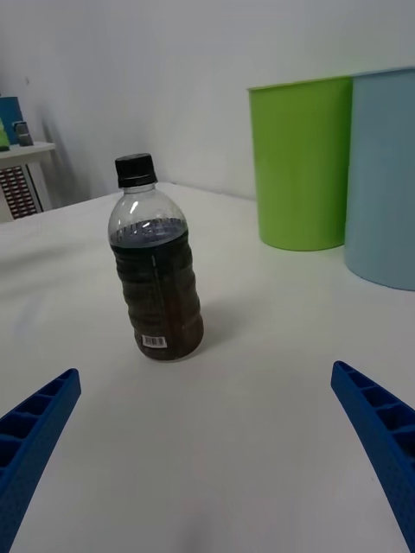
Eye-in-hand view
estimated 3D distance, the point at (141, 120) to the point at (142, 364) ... 904 millimetres
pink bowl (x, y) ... Not in view
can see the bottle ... True
